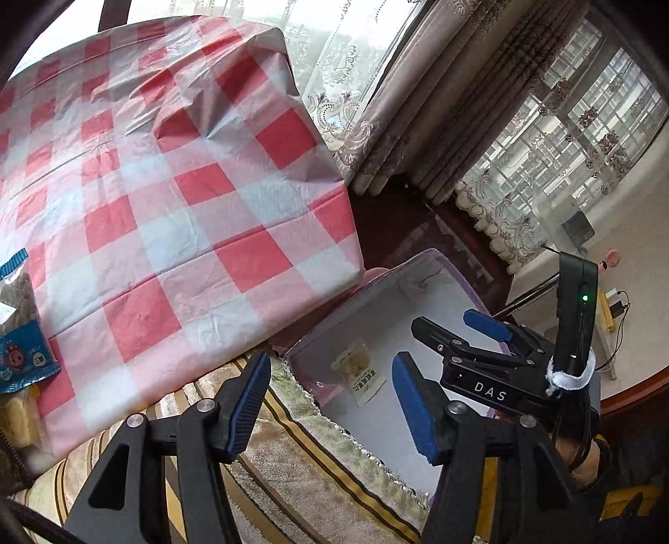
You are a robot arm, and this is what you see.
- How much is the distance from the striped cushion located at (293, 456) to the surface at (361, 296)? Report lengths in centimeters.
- 22.3 cm.
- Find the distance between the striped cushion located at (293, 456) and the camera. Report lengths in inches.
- 4.7 in.
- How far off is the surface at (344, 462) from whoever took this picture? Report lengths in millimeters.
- 128 mm.
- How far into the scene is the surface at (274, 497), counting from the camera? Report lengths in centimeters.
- 9.5 cm.
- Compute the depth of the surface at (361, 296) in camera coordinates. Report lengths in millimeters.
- 319 mm.
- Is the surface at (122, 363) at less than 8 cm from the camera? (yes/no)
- No.
